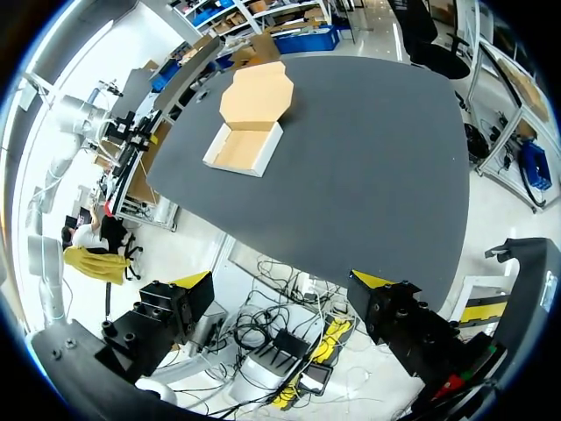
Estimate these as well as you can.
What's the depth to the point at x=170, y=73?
About 148.5 cm.

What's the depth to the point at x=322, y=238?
About 33.5 cm.

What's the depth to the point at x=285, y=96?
About 39.0 cm.

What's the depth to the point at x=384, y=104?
About 35.7 cm.

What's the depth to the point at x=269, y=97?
About 41.3 cm.

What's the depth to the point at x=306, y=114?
About 43.8 cm.

